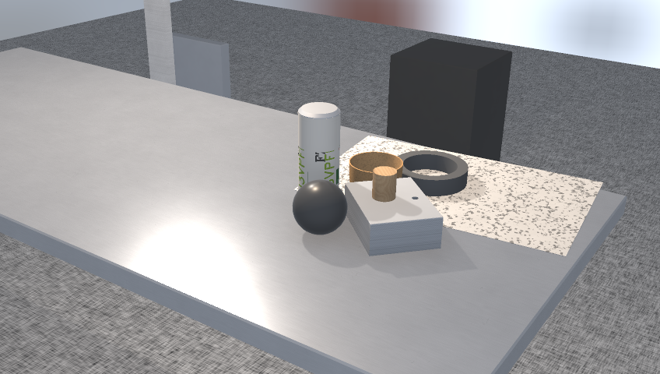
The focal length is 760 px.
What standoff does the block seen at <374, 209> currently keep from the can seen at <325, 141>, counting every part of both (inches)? 0.5
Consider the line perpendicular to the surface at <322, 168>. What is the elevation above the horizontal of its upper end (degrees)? 0
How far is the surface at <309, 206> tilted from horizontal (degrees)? 64
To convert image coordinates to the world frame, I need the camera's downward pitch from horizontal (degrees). 25
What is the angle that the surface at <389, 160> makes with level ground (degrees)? 87
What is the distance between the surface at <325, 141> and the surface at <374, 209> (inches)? 4.2
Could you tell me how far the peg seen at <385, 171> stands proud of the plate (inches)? 1.4
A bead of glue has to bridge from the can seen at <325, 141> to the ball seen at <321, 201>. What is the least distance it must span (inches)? 0.5
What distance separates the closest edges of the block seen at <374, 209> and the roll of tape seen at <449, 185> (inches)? 1.5
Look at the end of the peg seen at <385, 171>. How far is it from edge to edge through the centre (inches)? 1.1
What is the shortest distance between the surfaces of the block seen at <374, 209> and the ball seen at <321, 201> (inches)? 0.4
